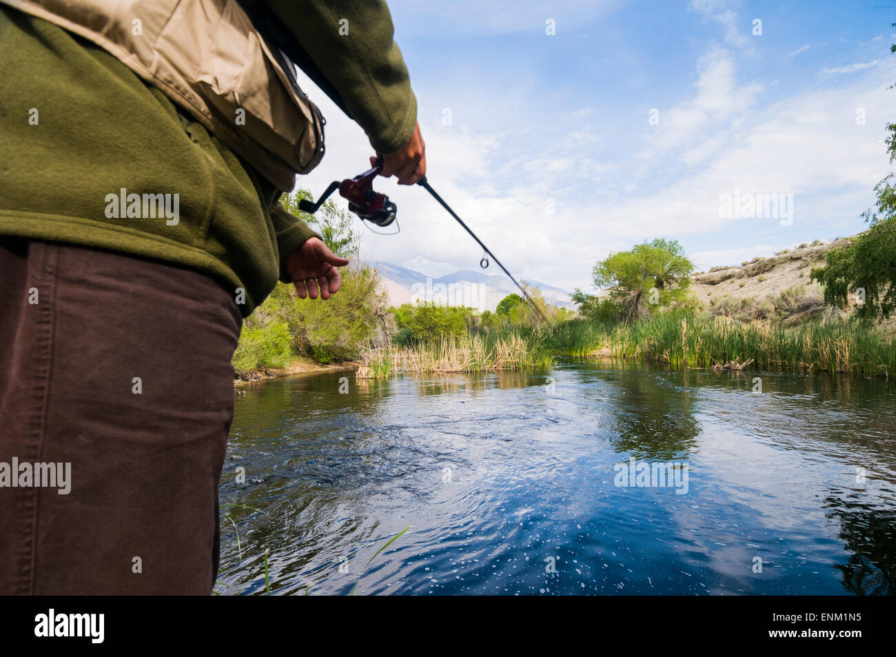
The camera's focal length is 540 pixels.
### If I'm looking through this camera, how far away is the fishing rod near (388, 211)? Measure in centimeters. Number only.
163.7

